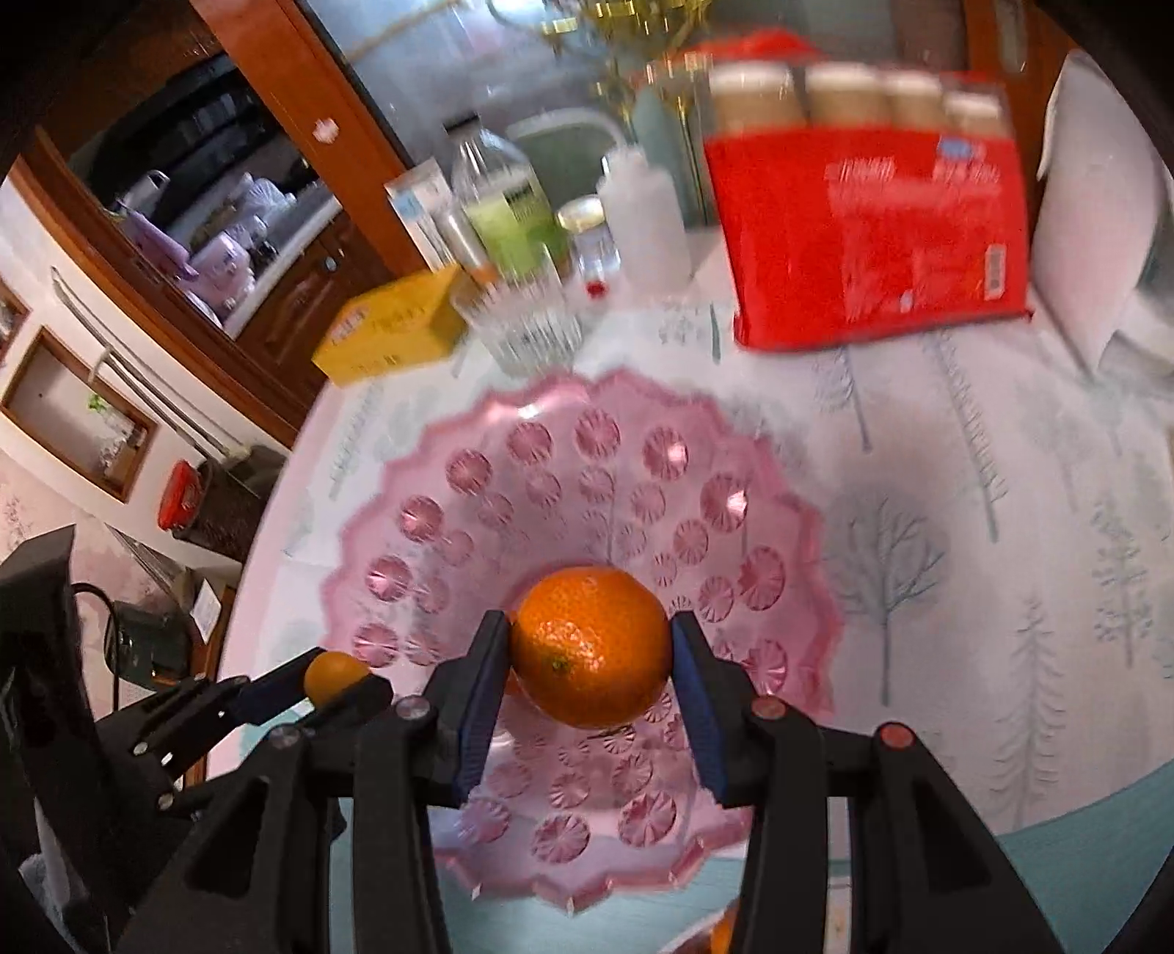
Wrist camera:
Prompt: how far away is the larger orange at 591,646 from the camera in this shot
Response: Approximately 10.2 centimeters.

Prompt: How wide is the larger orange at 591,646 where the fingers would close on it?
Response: I'd say 4.1 centimeters.

